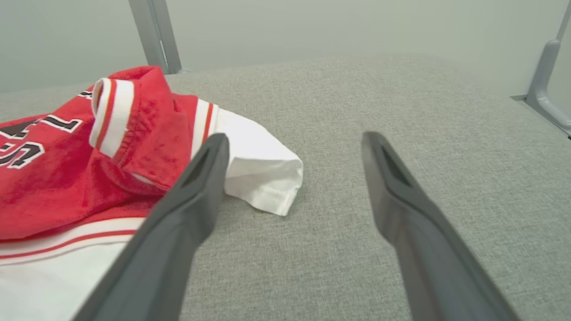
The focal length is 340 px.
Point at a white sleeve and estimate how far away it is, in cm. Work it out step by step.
Location: (264, 173)
Edge pixels: (234, 196), (267, 130)
Apparent size = sqrt((267 - 234)^2 + (196 - 130)^2) = 74 px
True size: about 5.6 cm
Distance = focal length * true size / apparent size = 340 * 5.6 / 74 = 25.7 cm
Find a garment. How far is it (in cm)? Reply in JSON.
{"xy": [1, 185], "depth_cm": 21.6}
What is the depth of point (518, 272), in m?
0.200
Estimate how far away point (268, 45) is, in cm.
78.9
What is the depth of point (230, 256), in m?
0.218
